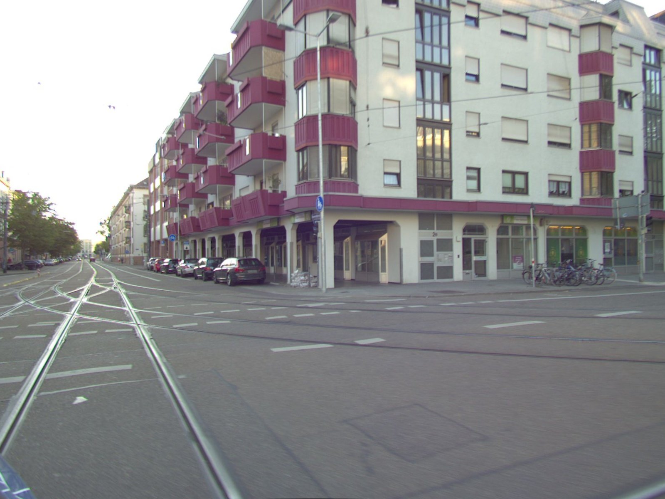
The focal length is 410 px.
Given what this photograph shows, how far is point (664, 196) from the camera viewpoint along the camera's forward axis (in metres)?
28.2

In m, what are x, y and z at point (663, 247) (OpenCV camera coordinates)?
(21.78, -0.12, 28.13)

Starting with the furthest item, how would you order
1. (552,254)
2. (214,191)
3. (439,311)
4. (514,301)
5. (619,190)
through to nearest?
(214,191)
(619,190)
(552,254)
(514,301)
(439,311)

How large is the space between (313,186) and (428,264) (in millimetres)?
6919

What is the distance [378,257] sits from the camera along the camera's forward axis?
20487 mm

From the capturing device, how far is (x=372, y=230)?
847 inches

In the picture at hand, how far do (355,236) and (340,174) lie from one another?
18.7 feet

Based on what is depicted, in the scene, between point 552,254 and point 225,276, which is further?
point 552,254

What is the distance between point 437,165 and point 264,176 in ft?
28.9

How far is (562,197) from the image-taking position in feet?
78.9

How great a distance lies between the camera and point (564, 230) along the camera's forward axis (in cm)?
2426

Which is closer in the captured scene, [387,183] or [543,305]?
[543,305]

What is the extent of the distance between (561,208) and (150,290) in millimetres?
21313

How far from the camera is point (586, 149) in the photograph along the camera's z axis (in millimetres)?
24704

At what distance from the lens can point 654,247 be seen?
27656 millimetres

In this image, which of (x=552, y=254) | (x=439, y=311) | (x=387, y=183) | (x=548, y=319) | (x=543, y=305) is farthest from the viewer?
(x=552, y=254)

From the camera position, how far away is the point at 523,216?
74.2 feet

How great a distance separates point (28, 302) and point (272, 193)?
10.9 m

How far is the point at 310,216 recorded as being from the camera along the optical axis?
61.1 ft

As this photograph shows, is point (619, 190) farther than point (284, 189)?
Yes

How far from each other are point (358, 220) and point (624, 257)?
1857cm

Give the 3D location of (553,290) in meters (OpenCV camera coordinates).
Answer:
(8.54, 1.53, 16.41)

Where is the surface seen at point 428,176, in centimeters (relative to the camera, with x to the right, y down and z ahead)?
(463, -346, 2031)
